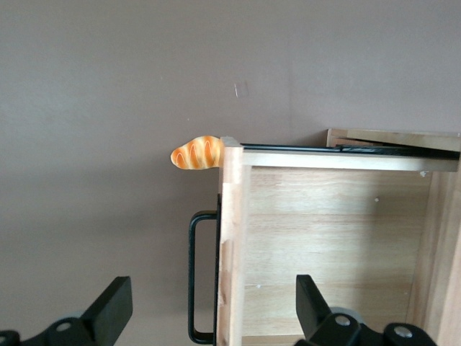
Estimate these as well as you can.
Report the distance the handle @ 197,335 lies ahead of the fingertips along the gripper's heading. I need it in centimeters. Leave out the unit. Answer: 15.3
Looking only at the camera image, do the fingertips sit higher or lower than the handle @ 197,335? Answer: higher
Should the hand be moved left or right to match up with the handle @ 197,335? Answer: left
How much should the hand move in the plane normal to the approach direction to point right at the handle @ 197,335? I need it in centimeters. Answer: 3.0 left, 17.0 down
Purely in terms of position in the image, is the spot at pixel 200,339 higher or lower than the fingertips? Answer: lower
